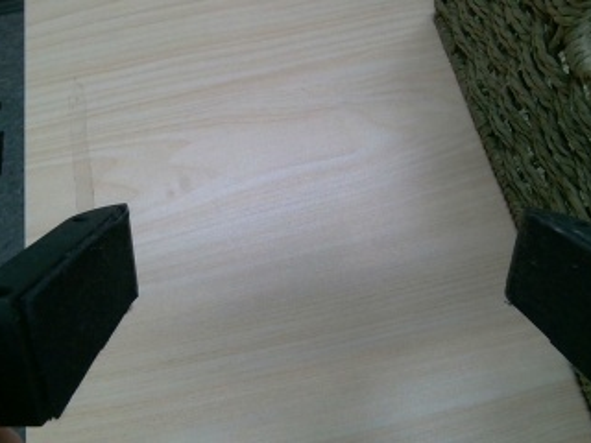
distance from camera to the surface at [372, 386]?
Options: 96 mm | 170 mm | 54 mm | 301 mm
170 mm
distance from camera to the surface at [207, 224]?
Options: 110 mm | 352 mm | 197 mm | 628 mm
197 mm
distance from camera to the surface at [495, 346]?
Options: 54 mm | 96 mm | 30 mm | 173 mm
173 mm
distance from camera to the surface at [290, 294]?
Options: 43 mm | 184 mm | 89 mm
184 mm
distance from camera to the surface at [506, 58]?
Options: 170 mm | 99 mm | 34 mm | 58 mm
170 mm
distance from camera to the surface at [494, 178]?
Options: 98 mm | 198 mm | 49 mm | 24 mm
198 mm
